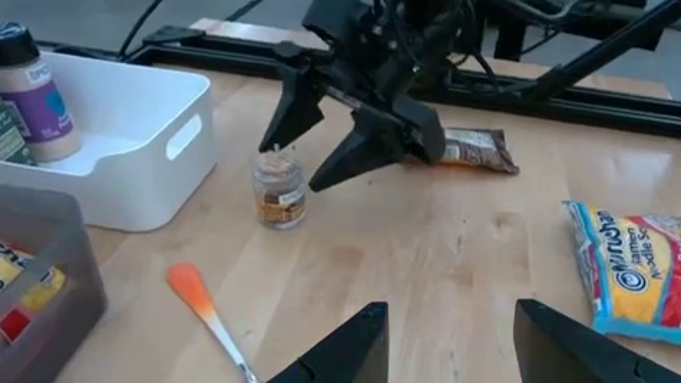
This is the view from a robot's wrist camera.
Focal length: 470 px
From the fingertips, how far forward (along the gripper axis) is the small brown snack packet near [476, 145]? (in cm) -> The small brown snack packet near [476, 145] is 39.9 cm ahead.
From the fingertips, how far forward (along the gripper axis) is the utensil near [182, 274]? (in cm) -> The utensil near [182, 274] is 21.5 cm ahead.
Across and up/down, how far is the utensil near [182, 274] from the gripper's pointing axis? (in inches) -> The sideways and vertical offset from the gripper's axis to the utensil near [182, 274] is 6.9 in to the left and 3.5 in down.
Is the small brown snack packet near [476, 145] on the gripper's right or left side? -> The small brown snack packet near [476, 145]? right.
